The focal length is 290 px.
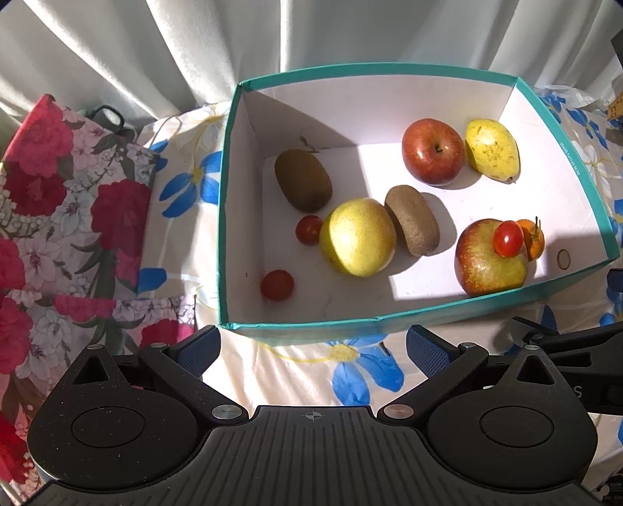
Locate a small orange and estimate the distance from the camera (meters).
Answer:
(534, 239), 0.210 meters

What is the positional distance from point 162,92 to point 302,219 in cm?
30.4

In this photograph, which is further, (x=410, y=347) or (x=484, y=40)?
(x=484, y=40)

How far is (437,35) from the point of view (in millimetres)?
296

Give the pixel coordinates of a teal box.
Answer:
(389, 325)

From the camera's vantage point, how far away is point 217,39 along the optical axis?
25.4 centimetres

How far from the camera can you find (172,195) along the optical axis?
31.2cm

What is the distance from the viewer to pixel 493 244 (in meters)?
0.187

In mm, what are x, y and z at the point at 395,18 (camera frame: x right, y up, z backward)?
(109, 309, -271)

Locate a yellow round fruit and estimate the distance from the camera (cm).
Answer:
(357, 236), 21.0 cm

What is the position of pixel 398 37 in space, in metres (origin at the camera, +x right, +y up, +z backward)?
(0.120, 0.301, -0.301)

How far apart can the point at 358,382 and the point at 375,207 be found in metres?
0.141

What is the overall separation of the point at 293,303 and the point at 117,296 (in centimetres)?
18.7

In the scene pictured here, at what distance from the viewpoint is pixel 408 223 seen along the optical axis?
0.228 meters

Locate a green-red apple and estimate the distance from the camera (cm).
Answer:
(489,269), 18.8 cm

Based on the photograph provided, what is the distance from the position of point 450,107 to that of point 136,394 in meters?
0.329

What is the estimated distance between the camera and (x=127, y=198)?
27.8 cm

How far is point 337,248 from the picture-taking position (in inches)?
8.52

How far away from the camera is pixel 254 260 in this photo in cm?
23.0

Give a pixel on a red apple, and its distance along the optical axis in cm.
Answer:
(432, 151), 24.0 cm

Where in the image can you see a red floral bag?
[58, 218]

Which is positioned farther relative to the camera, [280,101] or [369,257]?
[280,101]
